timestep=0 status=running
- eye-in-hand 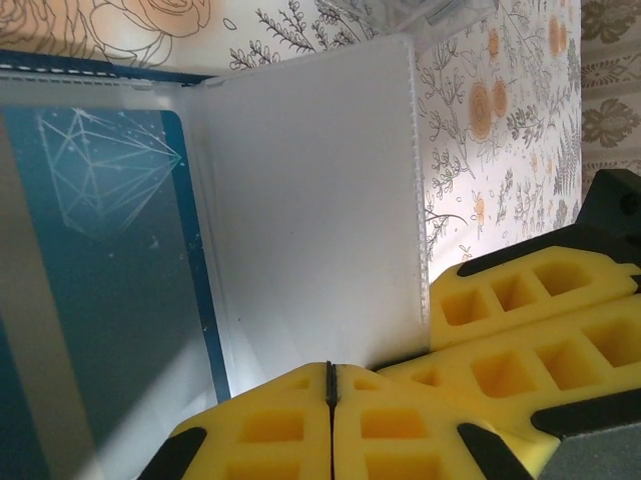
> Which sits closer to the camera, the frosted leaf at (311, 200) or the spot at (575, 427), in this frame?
The spot at (575, 427).
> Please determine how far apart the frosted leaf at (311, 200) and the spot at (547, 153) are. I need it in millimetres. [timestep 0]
395 millimetres.
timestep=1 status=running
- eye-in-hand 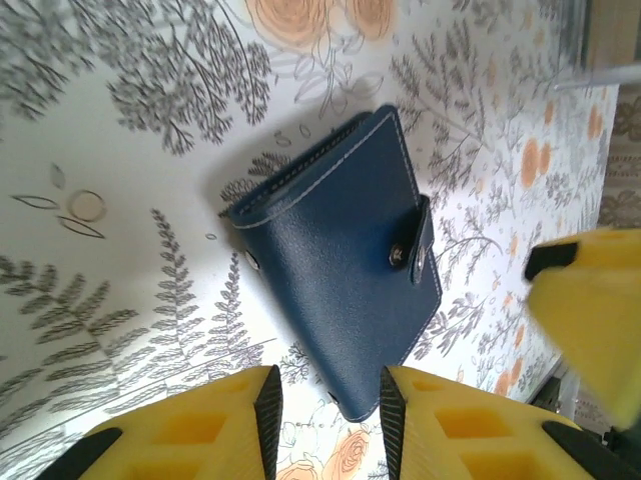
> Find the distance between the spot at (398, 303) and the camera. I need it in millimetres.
162 millimetres.
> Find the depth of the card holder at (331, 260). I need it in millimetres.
128 millimetres.
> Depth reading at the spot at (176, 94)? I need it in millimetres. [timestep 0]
107 millimetres.
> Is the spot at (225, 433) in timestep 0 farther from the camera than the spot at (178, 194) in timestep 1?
No.
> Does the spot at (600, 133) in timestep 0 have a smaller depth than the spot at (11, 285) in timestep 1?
No.
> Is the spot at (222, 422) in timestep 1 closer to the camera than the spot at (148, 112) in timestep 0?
Yes.
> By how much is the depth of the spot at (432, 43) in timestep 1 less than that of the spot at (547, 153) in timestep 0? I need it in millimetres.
216 millimetres.
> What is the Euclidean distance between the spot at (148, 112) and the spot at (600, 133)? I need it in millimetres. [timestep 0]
655 millimetres.
